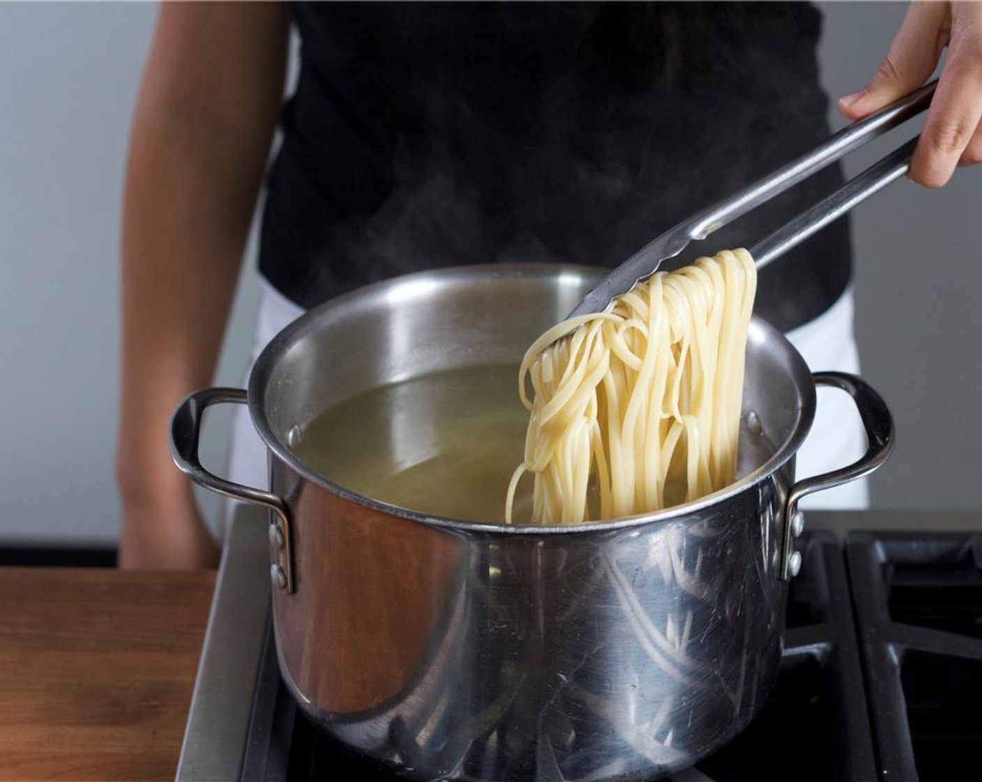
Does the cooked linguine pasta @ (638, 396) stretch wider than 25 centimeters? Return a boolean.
false
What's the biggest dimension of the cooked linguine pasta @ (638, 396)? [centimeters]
15.6 centimeters
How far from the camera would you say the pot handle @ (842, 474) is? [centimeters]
80.9 centimeters
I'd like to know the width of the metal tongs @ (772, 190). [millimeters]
33 millimeters
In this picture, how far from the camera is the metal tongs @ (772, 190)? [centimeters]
84.9 centimeters
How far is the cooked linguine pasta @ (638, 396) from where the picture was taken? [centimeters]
89.2 centimeters
